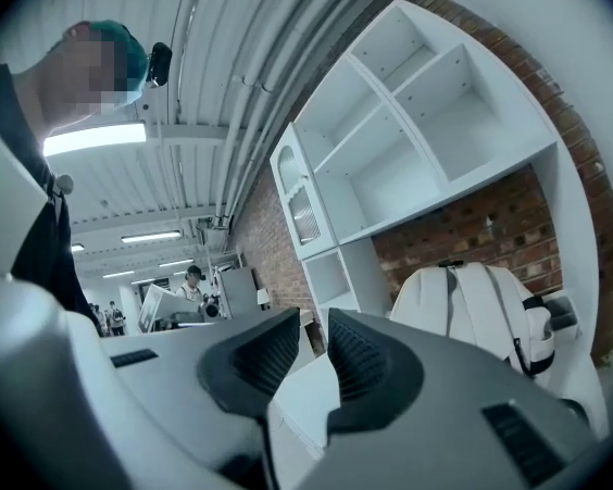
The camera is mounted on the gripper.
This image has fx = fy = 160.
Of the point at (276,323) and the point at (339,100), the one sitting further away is the point at (339,100).
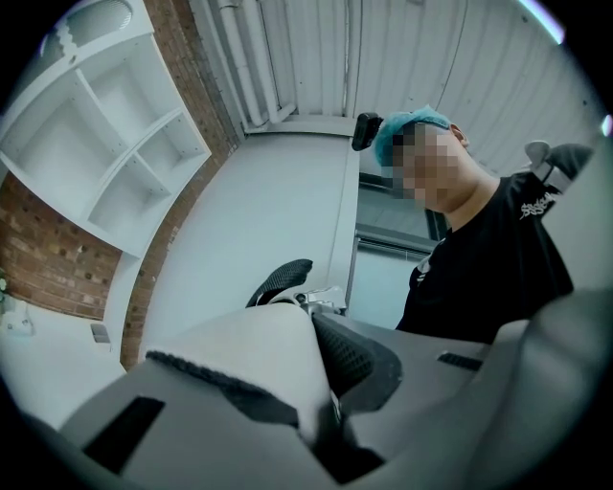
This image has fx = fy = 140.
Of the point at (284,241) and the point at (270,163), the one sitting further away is the point at (270,163).
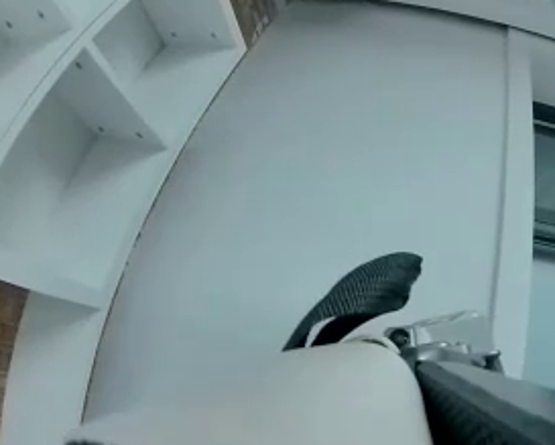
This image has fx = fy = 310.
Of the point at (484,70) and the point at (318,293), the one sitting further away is the point at (484,70).
